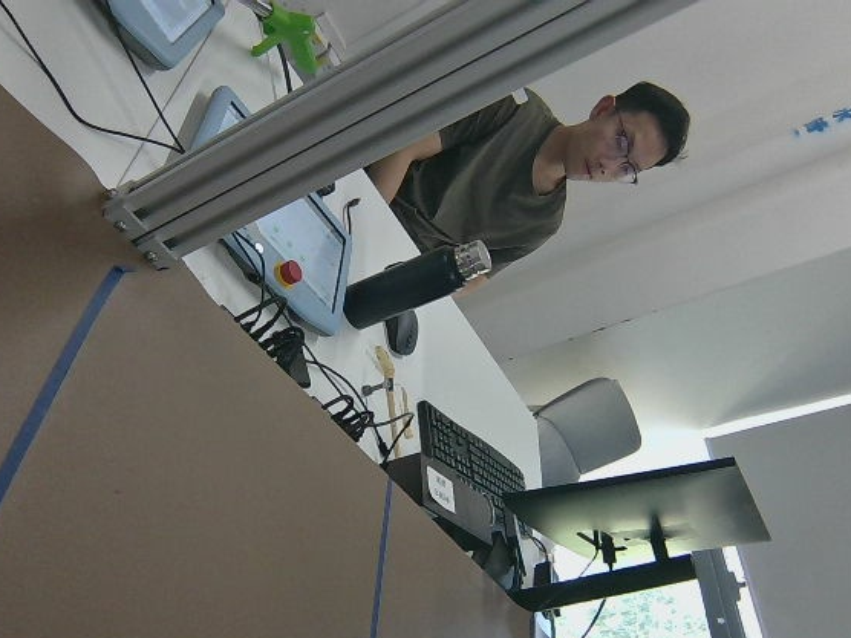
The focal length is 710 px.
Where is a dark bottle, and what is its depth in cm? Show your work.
Pixel: (430, 276)
Edge pixels: (407, 261), (424, 303)
Apparent size = √((424 - 407)² + (303 - 261)²) = 45 px
True size ≈ 6.7 cm
Depth = focal length · true size / apparent size = 710 · 6.7 / 45 = 105.7 cm
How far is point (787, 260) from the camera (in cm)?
211.3
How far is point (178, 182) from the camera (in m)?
0.52
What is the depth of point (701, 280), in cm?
223.1
